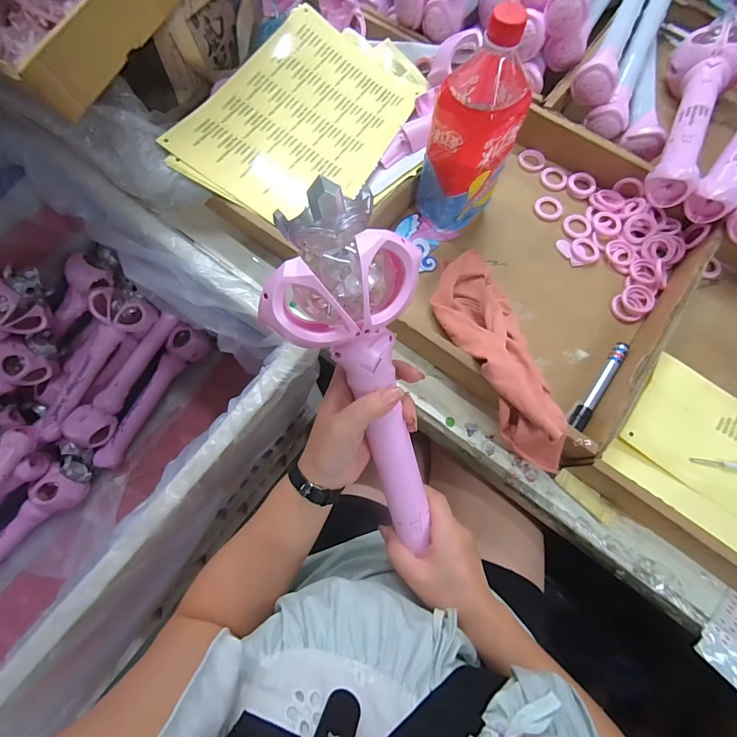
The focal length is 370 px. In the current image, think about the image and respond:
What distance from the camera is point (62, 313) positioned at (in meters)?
0.744

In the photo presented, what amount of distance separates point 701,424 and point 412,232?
0.404m

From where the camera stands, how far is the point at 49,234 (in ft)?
2.195

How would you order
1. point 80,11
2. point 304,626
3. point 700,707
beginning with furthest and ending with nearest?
1. point 700,707
2. point 80,11
3. point 304,626

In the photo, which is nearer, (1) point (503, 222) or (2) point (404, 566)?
(2) point (404, 566)

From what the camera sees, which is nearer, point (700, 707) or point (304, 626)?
point (304, 626)

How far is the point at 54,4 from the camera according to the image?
1.082ft

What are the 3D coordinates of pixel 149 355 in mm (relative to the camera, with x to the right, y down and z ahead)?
(-456, -27, 773)

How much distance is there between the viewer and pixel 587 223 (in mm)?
498

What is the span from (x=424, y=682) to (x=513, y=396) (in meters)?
0.236

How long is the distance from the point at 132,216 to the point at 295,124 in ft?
0.803

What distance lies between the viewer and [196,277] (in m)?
0.437

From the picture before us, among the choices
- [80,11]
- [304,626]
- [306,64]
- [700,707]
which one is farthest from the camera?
[700,707]

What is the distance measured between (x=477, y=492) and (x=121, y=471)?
0.718 m

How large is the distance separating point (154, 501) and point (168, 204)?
13.61 inches

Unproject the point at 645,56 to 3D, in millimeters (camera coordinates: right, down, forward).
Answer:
(400, -450, 534)

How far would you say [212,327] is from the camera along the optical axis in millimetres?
480

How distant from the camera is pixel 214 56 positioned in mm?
488

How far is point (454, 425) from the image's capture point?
0.425 metres

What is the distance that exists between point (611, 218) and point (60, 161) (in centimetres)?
72.8

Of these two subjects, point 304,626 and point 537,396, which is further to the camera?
point 537,396

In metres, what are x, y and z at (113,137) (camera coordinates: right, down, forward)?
(-0.292, -0.264, 0.424)

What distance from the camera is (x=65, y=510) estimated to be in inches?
28.30
